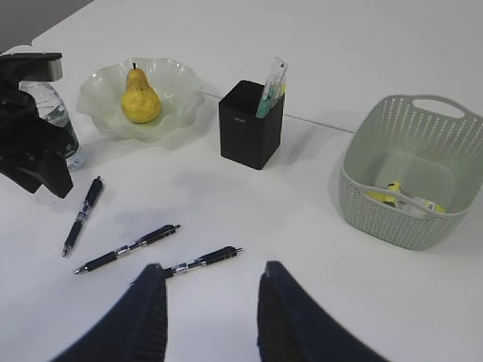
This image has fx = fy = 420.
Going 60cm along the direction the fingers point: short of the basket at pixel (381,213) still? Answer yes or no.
No.
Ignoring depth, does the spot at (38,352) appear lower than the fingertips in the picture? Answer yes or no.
Yes.
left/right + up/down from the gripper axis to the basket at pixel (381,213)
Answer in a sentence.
Aligning the claw with the basket at pixel (381,213) in the gripper's frame takes 21.0cm right and 16.0cm down.
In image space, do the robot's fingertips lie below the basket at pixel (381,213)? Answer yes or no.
Yes.
